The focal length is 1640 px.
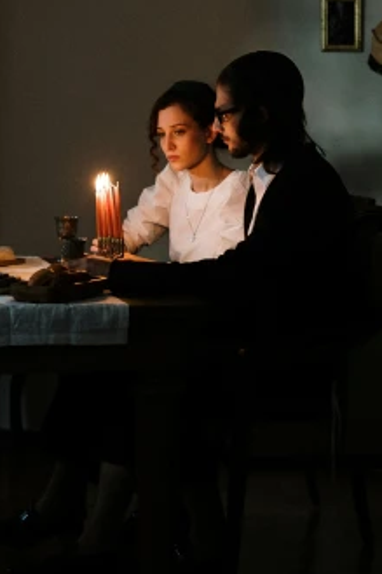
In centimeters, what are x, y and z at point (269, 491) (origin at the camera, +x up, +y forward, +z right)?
(-65, 522, 25)

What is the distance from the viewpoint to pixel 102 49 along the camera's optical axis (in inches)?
228

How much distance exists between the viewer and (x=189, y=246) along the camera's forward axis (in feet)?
15.4

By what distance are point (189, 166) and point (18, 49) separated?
141 cm

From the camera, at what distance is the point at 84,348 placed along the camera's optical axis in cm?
378

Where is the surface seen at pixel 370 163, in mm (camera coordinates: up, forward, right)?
(431, 5704, 625)

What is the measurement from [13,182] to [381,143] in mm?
1312

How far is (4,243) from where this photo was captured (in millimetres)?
5867

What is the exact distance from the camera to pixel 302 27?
571cm

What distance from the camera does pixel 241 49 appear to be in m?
5.72

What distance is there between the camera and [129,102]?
5795mm

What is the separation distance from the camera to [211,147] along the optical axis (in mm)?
4675

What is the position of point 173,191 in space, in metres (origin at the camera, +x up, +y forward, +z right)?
(0.29, 5.02, -0.05)

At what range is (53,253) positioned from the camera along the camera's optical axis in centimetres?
585
